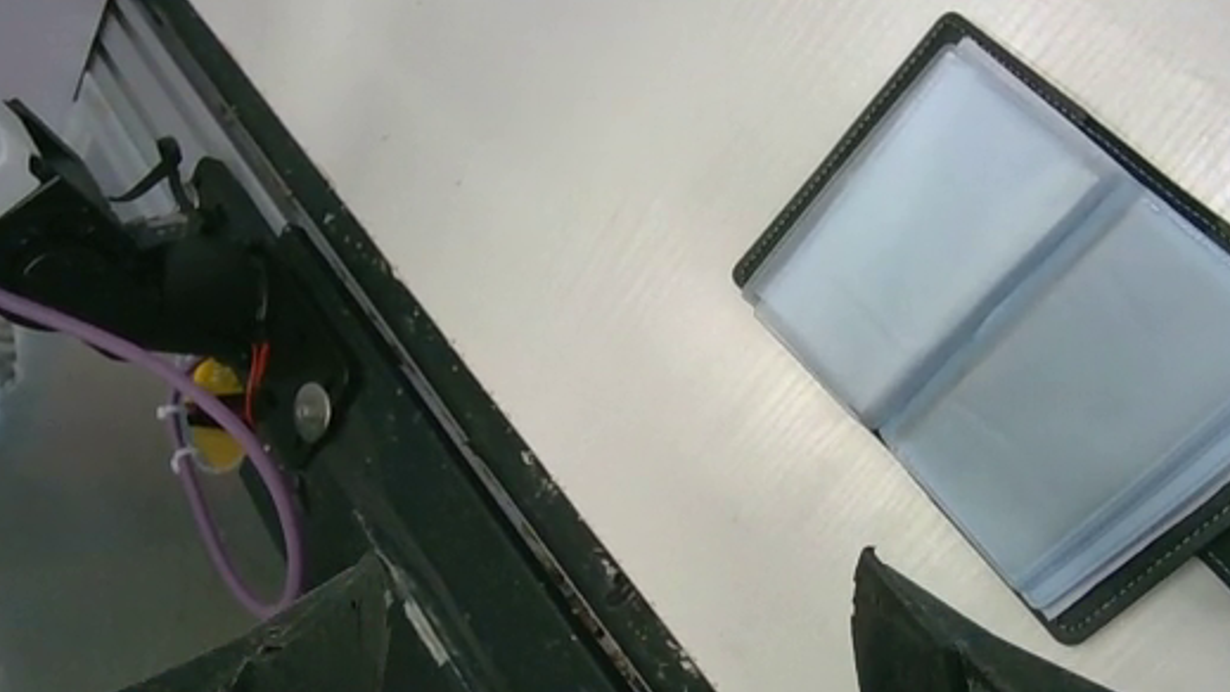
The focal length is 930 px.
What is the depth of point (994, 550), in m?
0.256
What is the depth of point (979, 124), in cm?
25.9
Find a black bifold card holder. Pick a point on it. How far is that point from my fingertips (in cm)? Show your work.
Where the fingertips would meet: at (617, 585), depth ≈ 14.9 cm
Black bifold card holder: at (1093, 373), depth ≈ 24.0 cm
Ahead = object depth − fingertip depth = 24.0 − 14.9 = 9.1 cm
Right of the fingertips ≈ 12.0 cm
Down from the fingertips ≈ -4.3 cm
Distance = √(ahead² + right² + down²) = √(9.1² + 12.0² + (-4.3)²) = 15.7 cm
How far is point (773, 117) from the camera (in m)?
0.311
